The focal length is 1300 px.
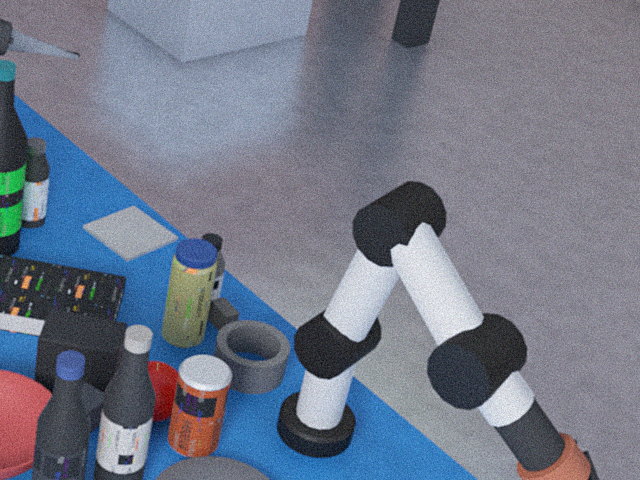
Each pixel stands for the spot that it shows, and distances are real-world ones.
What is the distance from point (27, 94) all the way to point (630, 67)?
2.26 meters

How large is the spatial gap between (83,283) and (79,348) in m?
0.22

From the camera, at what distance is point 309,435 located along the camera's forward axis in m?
1.68

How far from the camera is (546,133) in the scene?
4.25 metres

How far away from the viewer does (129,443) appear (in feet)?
5.01

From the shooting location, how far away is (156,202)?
347.2cm

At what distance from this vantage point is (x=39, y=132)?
7.331 feet

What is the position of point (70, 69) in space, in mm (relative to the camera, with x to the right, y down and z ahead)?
(-765, -523, 3990)

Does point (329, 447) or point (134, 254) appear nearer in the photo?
point (329, 447)

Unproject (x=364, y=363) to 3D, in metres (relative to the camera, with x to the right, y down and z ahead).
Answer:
(0.105, 0.292, 3.074)

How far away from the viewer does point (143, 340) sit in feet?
4.80

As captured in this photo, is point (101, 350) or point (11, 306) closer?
point (101, 350)

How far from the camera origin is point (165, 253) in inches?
79.20

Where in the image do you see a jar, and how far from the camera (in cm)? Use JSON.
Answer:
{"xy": [189, 293], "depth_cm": 177.1}

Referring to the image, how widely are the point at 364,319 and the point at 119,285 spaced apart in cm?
44.8

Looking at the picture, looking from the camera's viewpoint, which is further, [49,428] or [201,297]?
[201,297]

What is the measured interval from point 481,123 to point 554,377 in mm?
1268

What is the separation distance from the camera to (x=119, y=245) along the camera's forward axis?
2.00 metres
